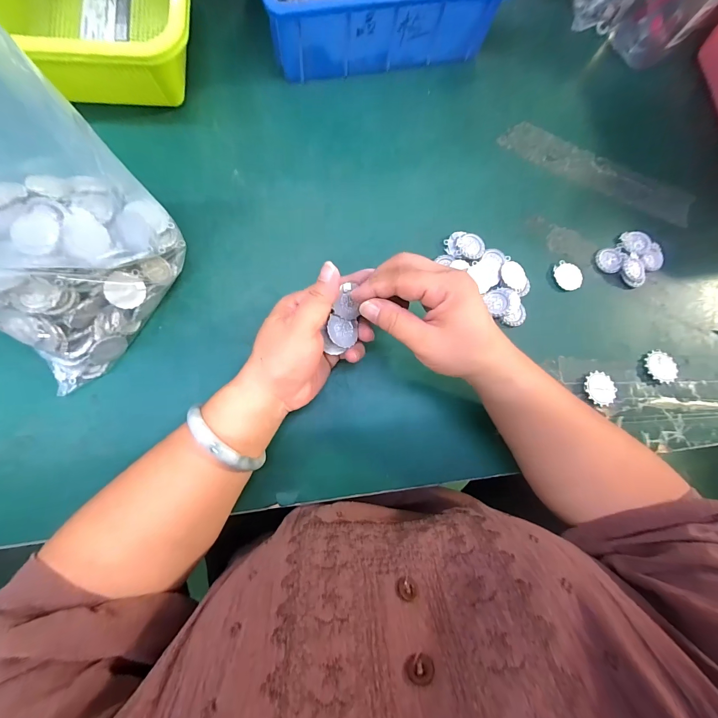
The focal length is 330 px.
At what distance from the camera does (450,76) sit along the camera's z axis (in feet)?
1.212

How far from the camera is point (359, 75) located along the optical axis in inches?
14.08

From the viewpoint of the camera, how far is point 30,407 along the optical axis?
0.917ft

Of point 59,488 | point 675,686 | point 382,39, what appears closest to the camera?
point 675,686

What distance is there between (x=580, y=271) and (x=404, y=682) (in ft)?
1.225

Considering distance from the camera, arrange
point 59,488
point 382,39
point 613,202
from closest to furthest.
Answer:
point 59,488 → point 382,39 → point 613,202

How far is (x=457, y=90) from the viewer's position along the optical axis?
368 mm

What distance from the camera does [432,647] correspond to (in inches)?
6.64

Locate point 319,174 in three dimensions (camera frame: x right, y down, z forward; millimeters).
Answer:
(-40, -188, 333)

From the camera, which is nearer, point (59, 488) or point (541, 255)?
point (59, 488)

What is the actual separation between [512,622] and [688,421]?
31.7 centimetres

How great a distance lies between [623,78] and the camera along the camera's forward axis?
39.6 centimetres

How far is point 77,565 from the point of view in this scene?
0.201 metres

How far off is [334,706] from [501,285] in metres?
0.330

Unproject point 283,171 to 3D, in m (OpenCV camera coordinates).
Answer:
(-0.076, -0.189, 0.330)

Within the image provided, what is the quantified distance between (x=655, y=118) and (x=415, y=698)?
59.4 cm

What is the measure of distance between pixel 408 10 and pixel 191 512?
18.58 inches

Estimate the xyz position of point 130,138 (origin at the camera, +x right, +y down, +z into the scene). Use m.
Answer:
(-0.218, -0.210, 0.312)

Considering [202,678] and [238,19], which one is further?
[238,19]

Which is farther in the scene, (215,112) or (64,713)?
(215,112)

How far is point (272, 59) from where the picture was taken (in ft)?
1.123

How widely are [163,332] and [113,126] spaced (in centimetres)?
20.2

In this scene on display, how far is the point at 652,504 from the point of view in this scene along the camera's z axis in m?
0.237
